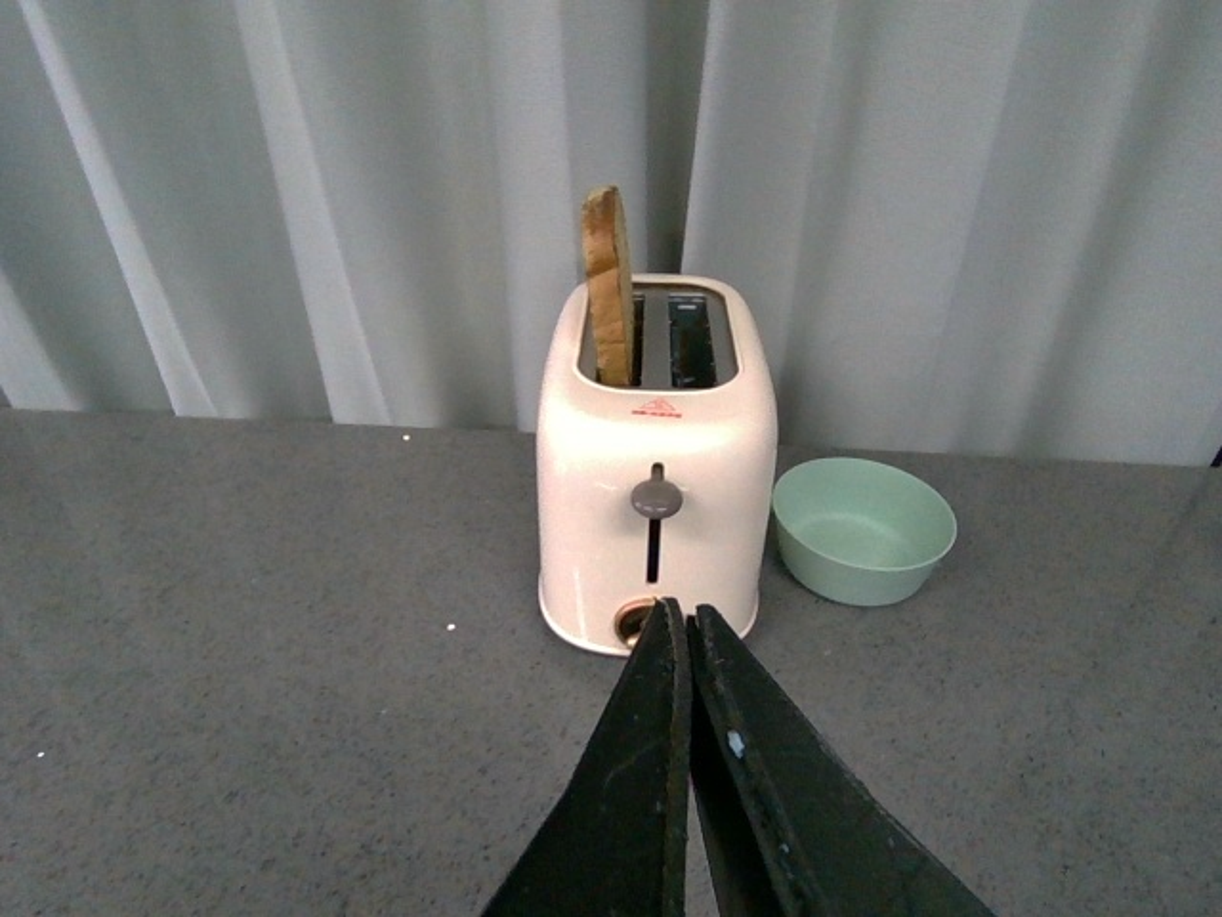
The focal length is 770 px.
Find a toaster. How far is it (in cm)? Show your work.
Pixel: (655, 467)
Endpoints: (537, 464), (774, 464)
Span in the image = 774 − 537 = 237 px
Physical span ≈ 12.0 cm
Depth = focal length × physical span ÷ span in the image = 770 × 12.0 ÷ 237 = 39.0 cm
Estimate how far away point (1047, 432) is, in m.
0.649
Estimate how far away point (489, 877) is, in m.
0.347
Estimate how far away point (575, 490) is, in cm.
38.4
